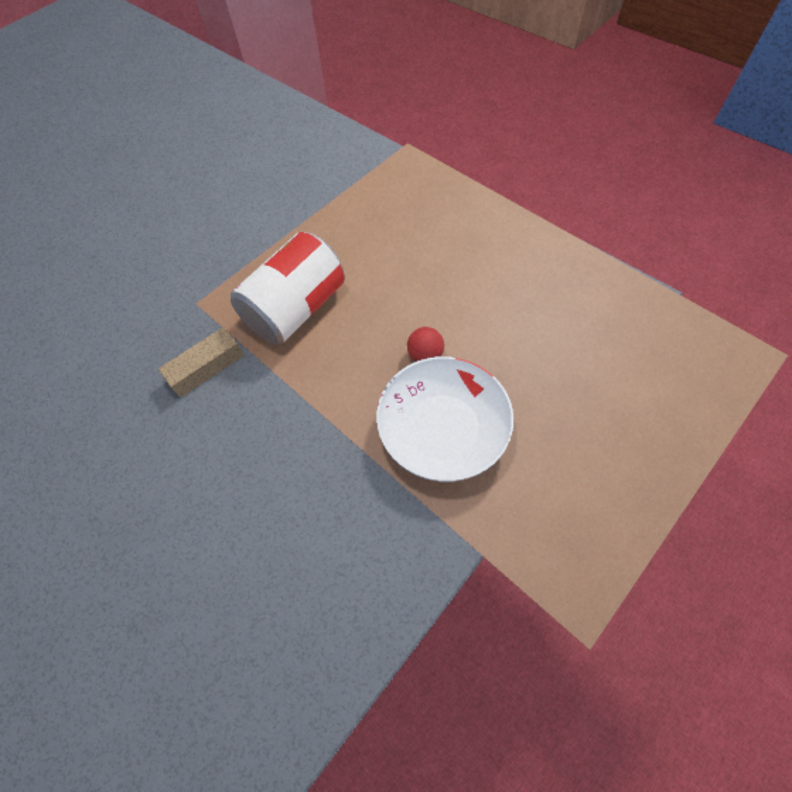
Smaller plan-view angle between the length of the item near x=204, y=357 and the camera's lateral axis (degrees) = 40
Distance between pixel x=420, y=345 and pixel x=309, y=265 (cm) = 14.5
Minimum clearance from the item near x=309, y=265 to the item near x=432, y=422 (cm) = 12.3
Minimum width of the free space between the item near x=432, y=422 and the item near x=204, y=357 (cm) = 17.1
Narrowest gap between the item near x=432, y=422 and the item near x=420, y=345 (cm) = 0.6
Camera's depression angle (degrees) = 62
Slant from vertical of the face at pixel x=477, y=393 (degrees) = 57
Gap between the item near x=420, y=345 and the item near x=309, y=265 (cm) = 10.3
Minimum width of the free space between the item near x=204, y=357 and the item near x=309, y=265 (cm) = 2.0
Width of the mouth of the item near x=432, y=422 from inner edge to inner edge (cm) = 12.6
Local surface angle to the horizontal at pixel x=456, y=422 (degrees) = 0
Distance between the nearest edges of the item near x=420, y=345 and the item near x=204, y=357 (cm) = 18.1
